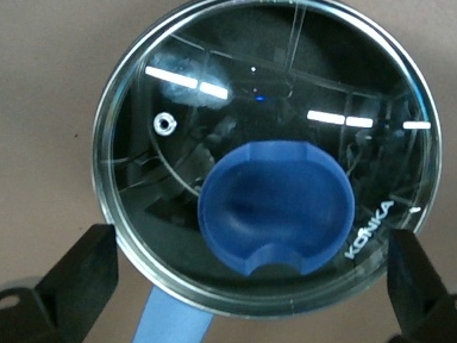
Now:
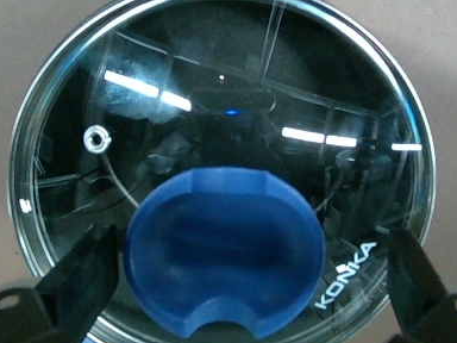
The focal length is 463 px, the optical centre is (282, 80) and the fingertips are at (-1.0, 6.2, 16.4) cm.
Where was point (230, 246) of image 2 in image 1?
[279, 203]
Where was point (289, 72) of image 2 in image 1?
[312, 62]
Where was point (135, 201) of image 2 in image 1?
[179, 177]
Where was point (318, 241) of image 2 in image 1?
[349, 197]
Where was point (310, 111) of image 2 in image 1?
[331, 96]
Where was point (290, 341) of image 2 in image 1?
[324, 288]
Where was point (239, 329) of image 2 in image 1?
[288, 268]
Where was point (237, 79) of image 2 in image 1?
[267, 70]
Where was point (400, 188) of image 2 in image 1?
[411, 161]
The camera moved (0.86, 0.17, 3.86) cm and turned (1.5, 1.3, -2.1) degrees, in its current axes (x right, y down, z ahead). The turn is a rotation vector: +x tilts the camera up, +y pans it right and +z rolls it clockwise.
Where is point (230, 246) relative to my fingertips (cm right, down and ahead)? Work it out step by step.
In image 1: (279, 203)
Lens distortion: small
Corrected for the turn = (279, 203) rotated by (-1.5, -1.3, 2.1) degrees = (264, 216)
Disparity in x = 264 - 230 = 34 px
Pixels from centre = 264 - 282 = -18 px
Depth = (focal length × move right - pixels from centre × move ahead) / disparity = (463 × 0.86 - (-18) × 3.86) / 34 = (398.18 - (-69.48)) / 34 = 467.66 / 34 = 13.8 cm
Right of the camera = (x - centre x) × depth / focal length = (230 - 282) × 13.8 / 463 = -1.5 cm
Down from the camera = (y - centre y) × depth / focal length = (246 - 80) × 13.8 / 463 = 4.9 cm
Offset = (right, down, depth) - fingertips = (-1.5, 4.9, 13.8) - (-1.0, 6.2, 16.4) = (-0.5, -1.3, -2.6) cm
Would the fingertips close on that exact spot? maybe
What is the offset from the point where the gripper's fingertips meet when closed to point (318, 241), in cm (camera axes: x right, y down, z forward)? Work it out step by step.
In image 1: (349, 197)
Lens distortion: small
Corrected for the turn = (349, 197) rotated by (-1.5, -1.3, 2.1) degrees = (334, 212)
Disparity in y = 212 - 241 = -29 px
Pixels from centre = 212 - 80 = 132 px
Depth = (focal length × move down - pixels from centre × move ahead) / disparity = (463 × 0.17 - 132 × 3.86) / (-29) = (78.71 - 509.52) / (-29) = -430.81 / (-29) = 14.9 cm
Right of the camera = (x - centre x) × depth / focal length = (318 - 282) × 14.9 / 463 = 1.2 cm
Down from the camera = (y - centre y) × depth / focal length = (241 - 80) × 14.9 / 463 = 5.2 cm
Offset = (right, down, depth) - fingertips = (1.2, 5.2, 14.9) - (-1.0, 6.2, 16.4) = (2.2, -1.0, -1.5) cm
Would the fingertips close on that exact spot? maybe
